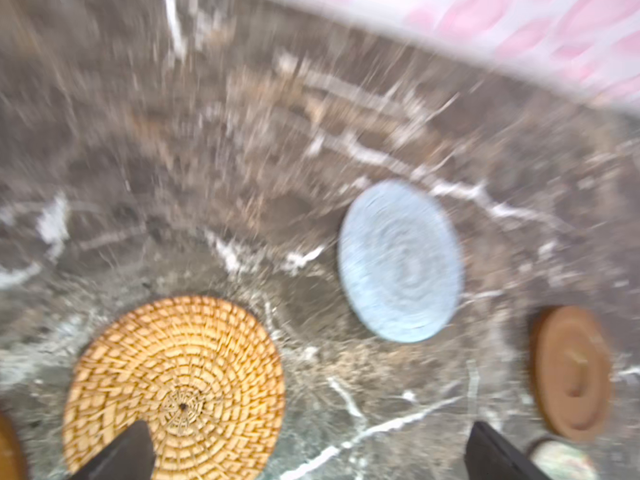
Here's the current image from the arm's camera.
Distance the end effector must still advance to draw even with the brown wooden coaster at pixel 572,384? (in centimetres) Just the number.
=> 14.2
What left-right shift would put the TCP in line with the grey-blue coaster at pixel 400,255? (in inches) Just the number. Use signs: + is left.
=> -2.7
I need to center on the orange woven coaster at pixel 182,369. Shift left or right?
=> left
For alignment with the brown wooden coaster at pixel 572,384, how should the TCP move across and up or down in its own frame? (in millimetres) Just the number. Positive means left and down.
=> [-238, 135]
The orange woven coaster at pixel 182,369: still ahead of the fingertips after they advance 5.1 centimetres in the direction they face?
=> Yes
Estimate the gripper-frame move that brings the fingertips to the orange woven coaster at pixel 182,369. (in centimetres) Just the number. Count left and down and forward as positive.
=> [6.3, 3.7, 6.5]
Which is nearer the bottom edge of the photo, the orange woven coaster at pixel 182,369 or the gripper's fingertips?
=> The gripper's fingertips
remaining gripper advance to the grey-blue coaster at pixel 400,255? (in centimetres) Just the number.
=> 14.4
